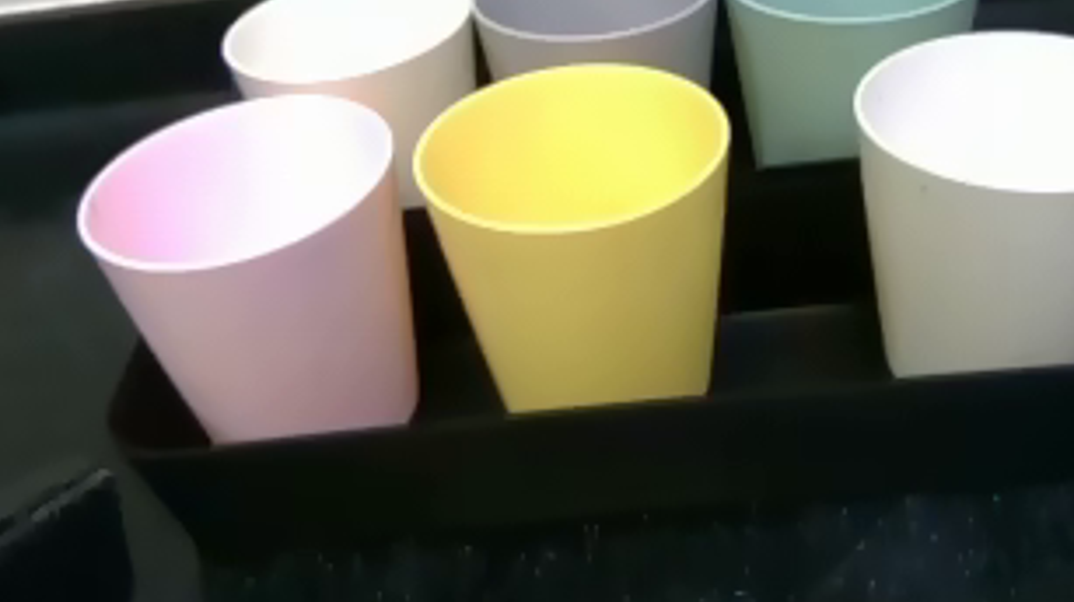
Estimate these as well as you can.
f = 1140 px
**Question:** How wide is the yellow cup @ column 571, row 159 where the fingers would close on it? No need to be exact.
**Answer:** 6 cm

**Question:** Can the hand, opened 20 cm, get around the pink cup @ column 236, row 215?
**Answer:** yes

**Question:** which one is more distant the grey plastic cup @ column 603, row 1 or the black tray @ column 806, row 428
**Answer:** the grey plastic cup

